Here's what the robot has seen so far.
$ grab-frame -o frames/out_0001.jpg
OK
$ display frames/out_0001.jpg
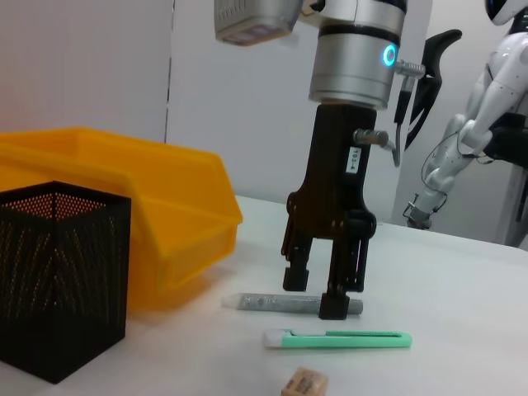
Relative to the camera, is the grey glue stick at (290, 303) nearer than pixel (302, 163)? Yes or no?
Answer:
yes
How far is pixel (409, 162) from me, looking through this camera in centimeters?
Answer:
245.8 cm
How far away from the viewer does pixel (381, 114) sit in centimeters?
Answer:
78.7 cm
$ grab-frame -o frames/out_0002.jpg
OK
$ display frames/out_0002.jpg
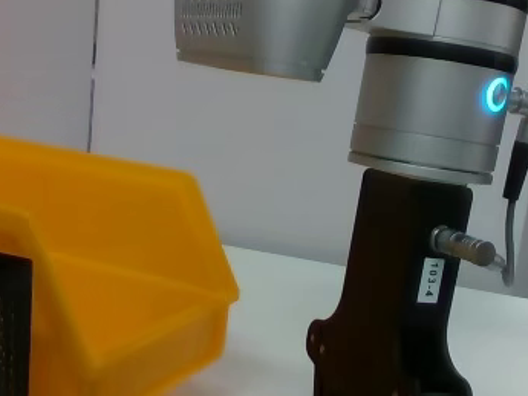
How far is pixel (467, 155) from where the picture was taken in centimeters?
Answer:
30.2 cm
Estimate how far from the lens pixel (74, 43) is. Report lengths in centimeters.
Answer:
83.1 cm
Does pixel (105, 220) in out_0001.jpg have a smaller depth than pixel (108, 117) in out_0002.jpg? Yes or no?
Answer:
yes
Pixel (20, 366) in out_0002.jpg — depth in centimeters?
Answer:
35.4 cm
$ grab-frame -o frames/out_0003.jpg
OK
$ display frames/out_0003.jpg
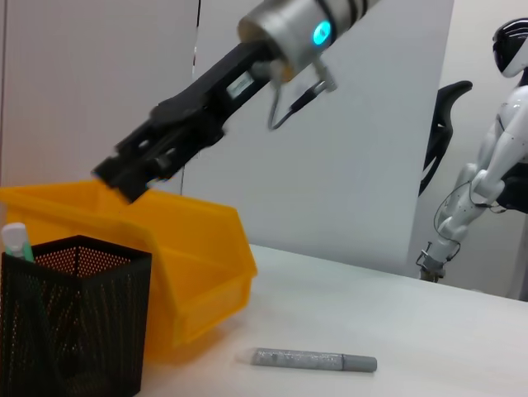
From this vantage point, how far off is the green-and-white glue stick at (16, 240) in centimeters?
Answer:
33.8 cm
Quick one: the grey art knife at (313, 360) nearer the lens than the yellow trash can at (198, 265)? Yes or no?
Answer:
yes
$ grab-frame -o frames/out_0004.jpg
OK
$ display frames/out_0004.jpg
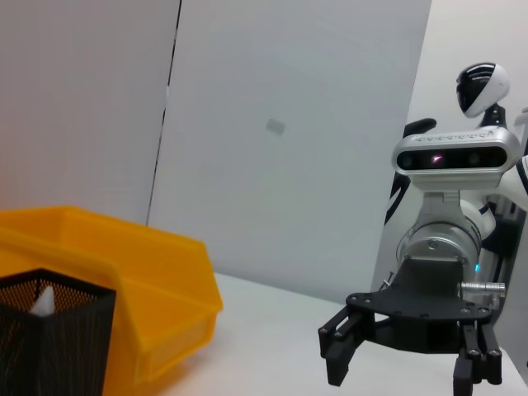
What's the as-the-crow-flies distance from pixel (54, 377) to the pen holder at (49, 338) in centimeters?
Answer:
3.0 cm
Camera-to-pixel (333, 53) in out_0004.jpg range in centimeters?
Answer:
80.1 cm
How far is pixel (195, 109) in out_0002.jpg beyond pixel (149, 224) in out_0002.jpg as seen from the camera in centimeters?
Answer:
34.2 cm
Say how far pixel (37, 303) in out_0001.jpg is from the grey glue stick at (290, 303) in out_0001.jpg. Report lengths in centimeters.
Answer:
21.6 cm
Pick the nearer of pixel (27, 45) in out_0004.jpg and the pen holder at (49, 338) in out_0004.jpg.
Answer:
the pen holder at (49, 338) in out_0004.jpg
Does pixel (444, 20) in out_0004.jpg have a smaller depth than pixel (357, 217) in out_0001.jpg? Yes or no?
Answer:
no
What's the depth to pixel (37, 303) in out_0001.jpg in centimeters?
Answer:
31.5 cm
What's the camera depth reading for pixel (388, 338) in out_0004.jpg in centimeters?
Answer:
31.1 cm
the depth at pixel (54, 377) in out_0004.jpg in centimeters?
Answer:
32.1 cm
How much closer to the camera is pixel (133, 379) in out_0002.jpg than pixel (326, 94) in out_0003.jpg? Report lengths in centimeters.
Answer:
39.9 cm
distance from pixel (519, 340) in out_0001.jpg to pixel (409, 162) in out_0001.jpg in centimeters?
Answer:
208.9 cm
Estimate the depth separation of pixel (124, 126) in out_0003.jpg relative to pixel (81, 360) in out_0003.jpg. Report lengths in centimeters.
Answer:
38.4 cm
